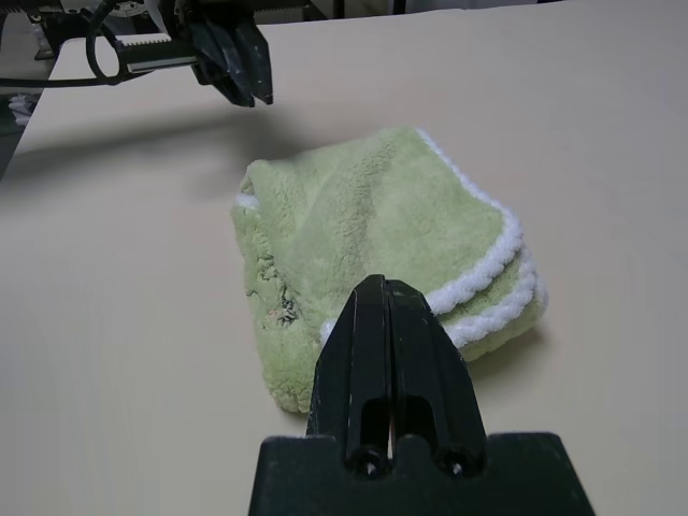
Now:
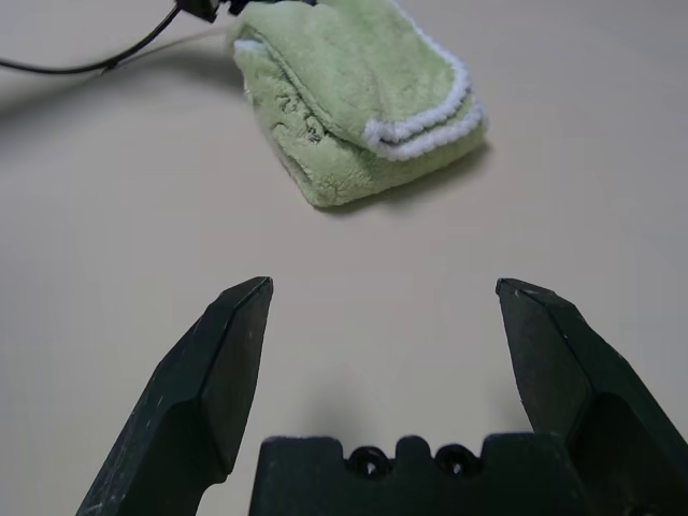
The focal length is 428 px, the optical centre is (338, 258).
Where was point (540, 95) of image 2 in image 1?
[639, 199]
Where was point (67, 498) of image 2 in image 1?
out of view
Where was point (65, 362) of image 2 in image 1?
[61, 466]
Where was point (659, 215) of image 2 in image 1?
out of view
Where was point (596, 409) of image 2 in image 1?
on the gripper
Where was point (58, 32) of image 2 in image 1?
[149, 83]
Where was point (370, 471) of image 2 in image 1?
on the gripper
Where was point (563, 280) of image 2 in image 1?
[661, 460]
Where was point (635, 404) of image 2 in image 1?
on the gripper
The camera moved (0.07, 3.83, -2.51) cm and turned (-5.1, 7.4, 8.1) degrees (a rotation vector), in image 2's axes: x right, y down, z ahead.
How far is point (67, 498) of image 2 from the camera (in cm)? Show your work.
Match in image 1: out of view, so can't triangulate
Depth by eye ≈ 15.0 cm
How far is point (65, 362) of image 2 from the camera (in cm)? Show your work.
Match in image 1: (61, 466)
Lens distortion: small
Without the rotation = (61, 466) rotated by (5.1, -7.4, -8.1) degrees = (23, 479)
Parallax in y = 479 − 362 = 117 px
Pixels from centre = 479 − 258 = 221 px
Depth = (focal length × move down − pixels from centre × move ahead) / parallax = (428 × 3.83 − 221 × (-2.51)) / 117 = (1639.24 − (-554.71)) / 117 = 2193.95 / 117 = 18.8 cm
